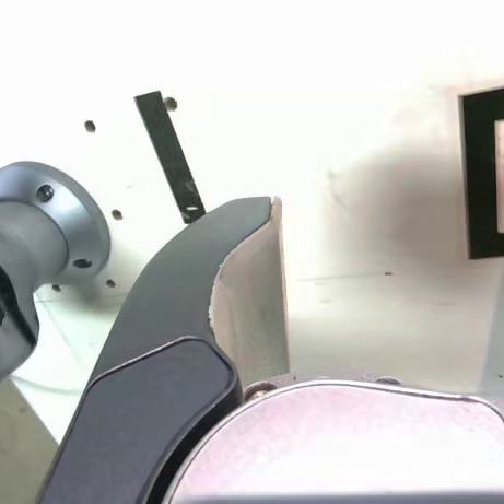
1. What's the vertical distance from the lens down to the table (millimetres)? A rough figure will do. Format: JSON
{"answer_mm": 256}
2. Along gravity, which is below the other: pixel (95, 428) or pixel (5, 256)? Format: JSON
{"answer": "pixel (5, 256)"}
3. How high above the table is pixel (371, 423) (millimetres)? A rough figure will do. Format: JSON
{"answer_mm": 218}
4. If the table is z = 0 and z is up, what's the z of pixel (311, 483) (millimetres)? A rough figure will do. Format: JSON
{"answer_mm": 226}
